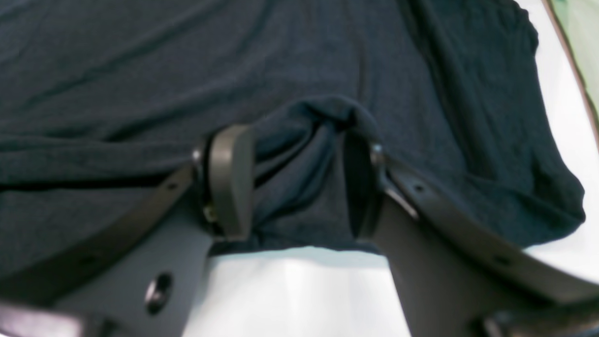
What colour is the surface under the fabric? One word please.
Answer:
White
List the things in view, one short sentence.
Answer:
There's a dark piece of cloth, a white surface, black gripper fingers and a strip of pale green at the top right.
Say the depth of the surface at 536,172. Reply in plain English.
Answer:
From the viewpoint of this photo, the surface at 536,172 is 0.191m away.
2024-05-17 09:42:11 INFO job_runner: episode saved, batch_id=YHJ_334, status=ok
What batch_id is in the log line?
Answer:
The batch_id is YHJ_334.
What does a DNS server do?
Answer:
Translates domain names into IP addresses
How much more distant than the point @ 301,154 is the surface at 578,267? Reply in plain English.
Answer:
The distance from the camera to the surface at 578,267 exceeds that to the point @ 301,154 by 0.028m.
How far off is the point @ 301,154 from the surface at 536,172? Reply in plain English.
Answer:
The 3D distance between the surface at 536,172 and the point @ 301,154 comes to 0.173m.
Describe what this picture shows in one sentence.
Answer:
A black two-fingered gripper is held over a dark, crumpled piece of fabric lying on a white surface.
